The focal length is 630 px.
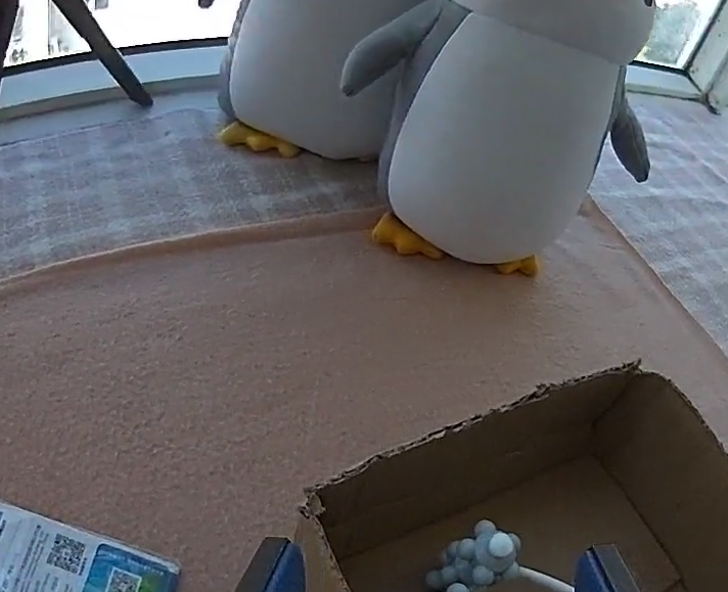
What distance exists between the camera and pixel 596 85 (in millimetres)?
293

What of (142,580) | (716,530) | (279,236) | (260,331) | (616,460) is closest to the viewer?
(142,580)

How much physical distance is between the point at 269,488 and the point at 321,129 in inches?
9.59

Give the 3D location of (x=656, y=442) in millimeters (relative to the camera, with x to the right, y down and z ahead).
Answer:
(130, 63, 254)

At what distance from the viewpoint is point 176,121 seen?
0.433 meters

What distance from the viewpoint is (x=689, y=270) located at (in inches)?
17.27

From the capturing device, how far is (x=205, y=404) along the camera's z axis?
0.274 metres

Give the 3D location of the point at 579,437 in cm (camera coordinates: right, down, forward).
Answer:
(10.0, 6.5, 27.5)

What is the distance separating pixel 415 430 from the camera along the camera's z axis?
0.285 m

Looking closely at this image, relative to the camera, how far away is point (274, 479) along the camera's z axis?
0.254 metres

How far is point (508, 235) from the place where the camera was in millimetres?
349

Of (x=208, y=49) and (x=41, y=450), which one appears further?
(x=208, y=49)

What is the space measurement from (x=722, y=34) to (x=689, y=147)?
229mm

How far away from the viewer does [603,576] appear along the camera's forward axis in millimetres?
95

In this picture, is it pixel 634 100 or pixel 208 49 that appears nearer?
pixel 208 49

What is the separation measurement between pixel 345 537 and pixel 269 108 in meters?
0.285

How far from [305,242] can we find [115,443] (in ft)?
0.529
